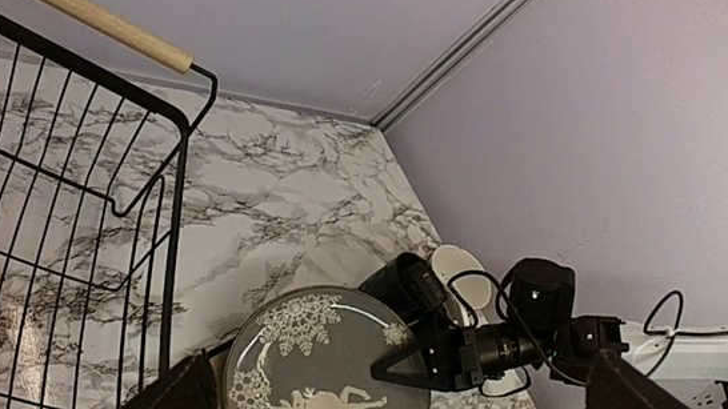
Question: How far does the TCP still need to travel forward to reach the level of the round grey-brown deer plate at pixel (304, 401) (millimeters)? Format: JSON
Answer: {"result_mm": 190}

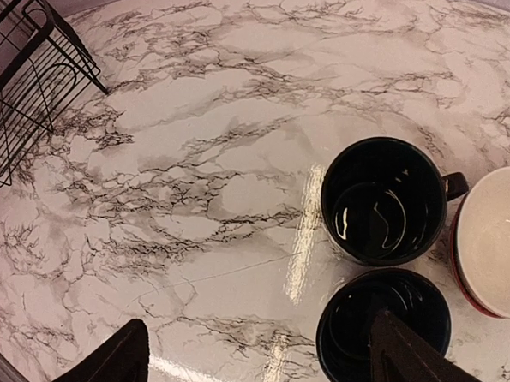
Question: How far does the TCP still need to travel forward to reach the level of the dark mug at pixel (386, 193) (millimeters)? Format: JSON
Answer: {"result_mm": 163}

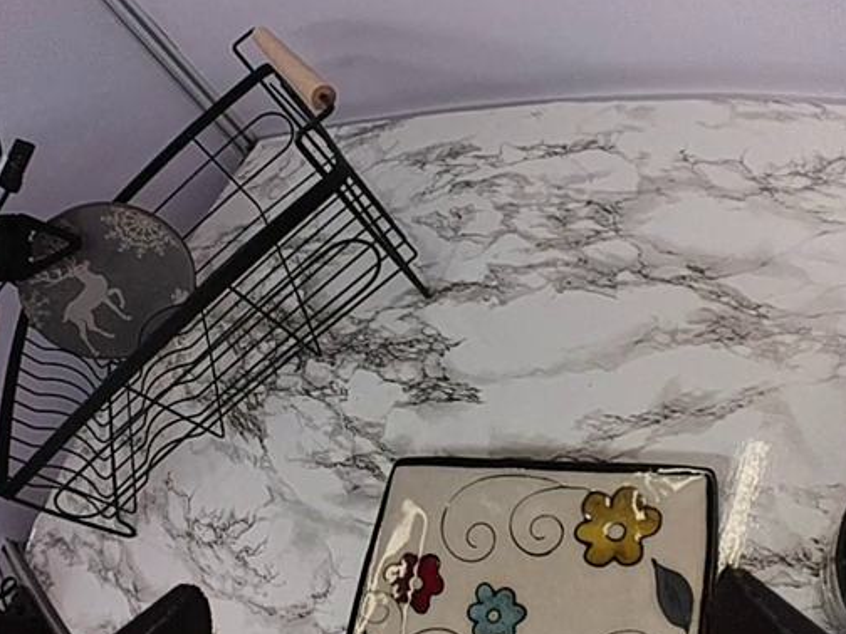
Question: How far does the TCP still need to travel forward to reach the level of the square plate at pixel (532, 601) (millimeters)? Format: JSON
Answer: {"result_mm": 142}

